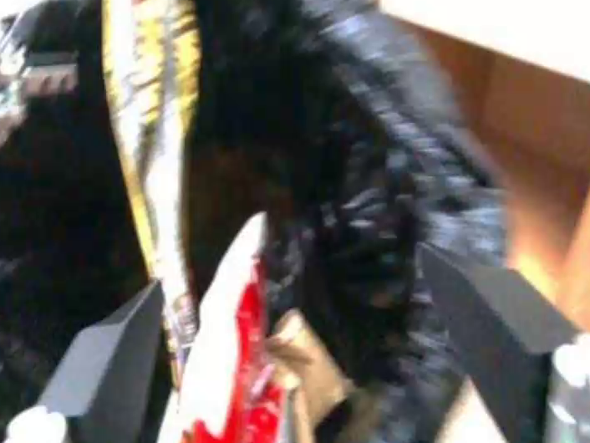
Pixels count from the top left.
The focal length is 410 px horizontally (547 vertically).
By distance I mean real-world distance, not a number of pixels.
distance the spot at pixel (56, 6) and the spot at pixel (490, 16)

18.4 in

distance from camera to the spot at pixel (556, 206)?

26.1 in

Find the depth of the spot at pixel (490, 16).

19.5 in

